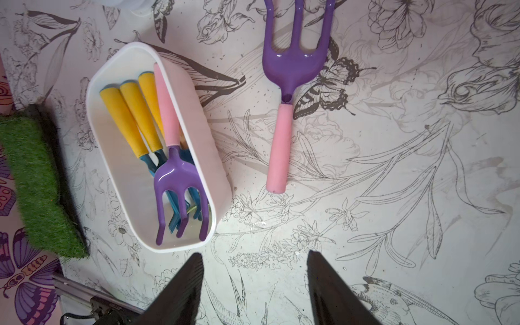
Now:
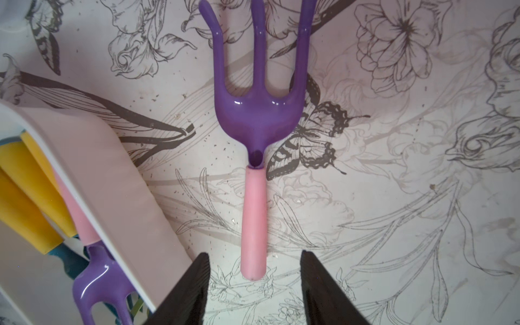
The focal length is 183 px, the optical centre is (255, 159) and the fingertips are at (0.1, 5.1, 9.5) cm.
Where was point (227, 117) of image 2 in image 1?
[270, 66]
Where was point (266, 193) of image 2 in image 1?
[291, 130]
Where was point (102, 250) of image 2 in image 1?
[176, 153]
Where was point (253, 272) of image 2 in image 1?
[275, 186]
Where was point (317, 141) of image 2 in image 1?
[333, 88]
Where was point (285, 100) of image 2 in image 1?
[312, 52]
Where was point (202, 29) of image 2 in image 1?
[260, 9]
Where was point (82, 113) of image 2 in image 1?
[174, 64]
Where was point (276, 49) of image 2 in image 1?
[309, 20]
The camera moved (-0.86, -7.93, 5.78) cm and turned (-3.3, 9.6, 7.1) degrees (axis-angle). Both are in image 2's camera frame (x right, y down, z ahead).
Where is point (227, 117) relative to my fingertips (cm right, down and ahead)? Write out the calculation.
Same point in image 1: (270, 66)
Lens distortion: small, but non-square pixels can throw off triangulation
Estimated depth ~ 14.4 cm
Right of the camera ~ -2.2 cm
Down from the camera ~ -3.1 cm
Offset = (right, down, depth) - fingertips = (-2.2, -3.1, 14.4) - (0.1, 5.1, 9.5) = (-2.3, -8.2, 4.9) cm
Between the fingers? no
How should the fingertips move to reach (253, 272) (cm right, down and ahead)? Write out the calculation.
Same point in image 1: (275, 186)
Lens distortion: small
Corrected for the turn = (275, 186) rotated by (3.3, -9.6, -7.1) degrees = (247, 174)
Disparity in y = 174 - 272 = -98 px
Pixels from centre = 174 - 159 = 15 px
Depth = (focal length * move down - pixels from centre * move ahead) / disparity = (183 * (-7.93) - 15 * 5.78) / (-98) = (-1451.19 - 86.7) / (-98) = -1537.89 / (-98) = 15.7 cm
Right of the camera ~ -0.2 cm
Down from the camera ~ 9.0 cm
Offset = (right, down, depth) - fingertips = (-0.2, 9.0, 15.7) - (0.1, 5.1, 9.5) = (-0.3, 3.9, 6.2) cm
Between the fingers? no
